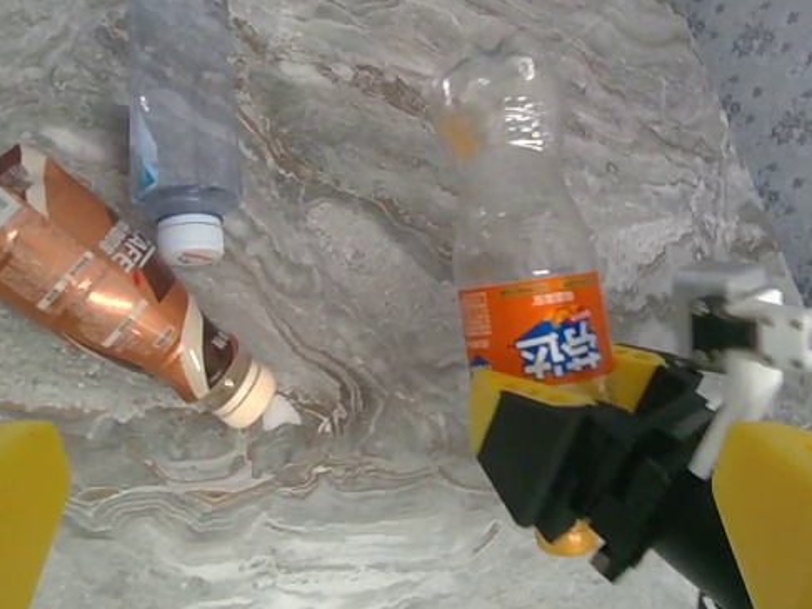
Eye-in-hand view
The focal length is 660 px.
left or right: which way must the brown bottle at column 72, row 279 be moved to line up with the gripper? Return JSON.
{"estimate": "right"}
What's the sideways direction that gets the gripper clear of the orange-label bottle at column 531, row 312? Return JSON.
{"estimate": "left"}
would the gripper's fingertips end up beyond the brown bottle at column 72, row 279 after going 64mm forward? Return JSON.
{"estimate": false}
